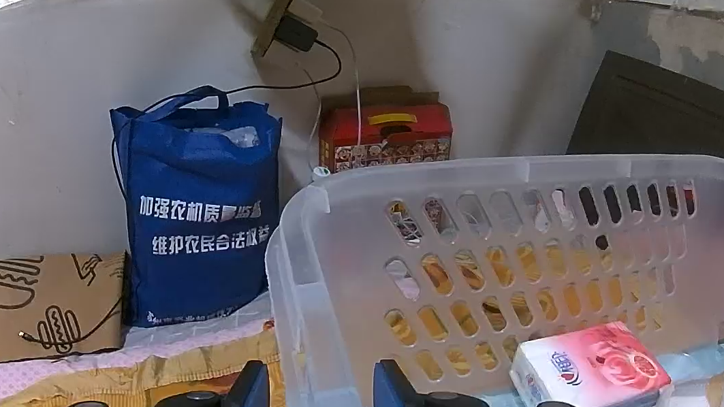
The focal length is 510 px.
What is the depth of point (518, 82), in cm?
104.7
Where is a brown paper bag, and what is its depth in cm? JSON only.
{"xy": [58, 304], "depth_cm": 78.4}
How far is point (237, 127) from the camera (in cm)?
77.9
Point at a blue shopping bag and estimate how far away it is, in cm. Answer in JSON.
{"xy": [202, 203], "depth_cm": 74.9}
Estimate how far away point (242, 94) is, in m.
0.85
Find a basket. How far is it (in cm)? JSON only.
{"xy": [445, 264], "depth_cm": 22.4}
